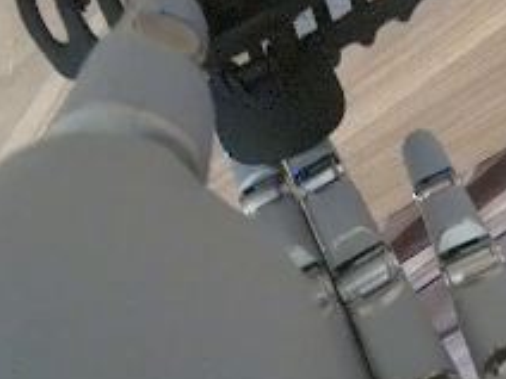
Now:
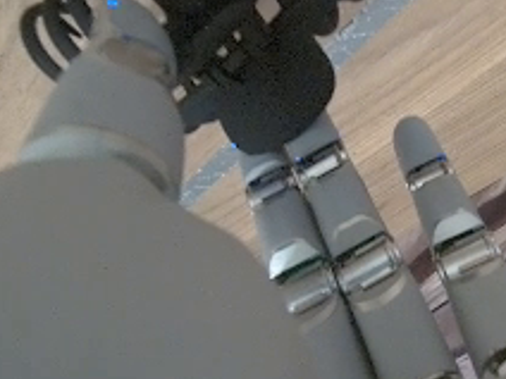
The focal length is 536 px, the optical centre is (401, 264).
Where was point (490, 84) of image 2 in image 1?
[446, 83]
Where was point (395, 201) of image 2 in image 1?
hidden
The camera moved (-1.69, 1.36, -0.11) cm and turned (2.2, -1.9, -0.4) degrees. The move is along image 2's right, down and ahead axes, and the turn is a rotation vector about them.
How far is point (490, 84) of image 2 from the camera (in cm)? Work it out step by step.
In image 1: (446, 83)
Lens distortion: small, but non-square pixels can throw off triangulation
Depth: about 34.4 cm
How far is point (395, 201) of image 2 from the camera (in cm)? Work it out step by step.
In image 1: hidden, so can't triangulate
Depth: about 47.9 cm
